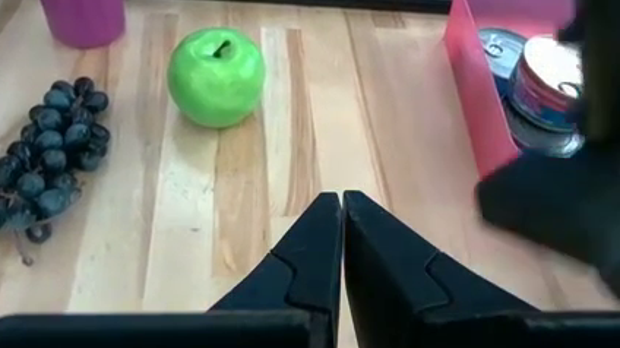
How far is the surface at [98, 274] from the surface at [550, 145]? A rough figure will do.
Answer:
approx. 377 millimetres
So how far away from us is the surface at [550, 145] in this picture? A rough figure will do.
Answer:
approx. 418 millimetres
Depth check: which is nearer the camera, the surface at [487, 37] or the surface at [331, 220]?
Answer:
the surface at [331, 220]
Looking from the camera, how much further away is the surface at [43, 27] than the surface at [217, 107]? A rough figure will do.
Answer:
approx. 82 millimetres
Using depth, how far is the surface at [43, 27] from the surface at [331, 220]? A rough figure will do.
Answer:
approx. 479 millimetres
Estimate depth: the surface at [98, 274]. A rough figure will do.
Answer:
approx. 324 millimetres
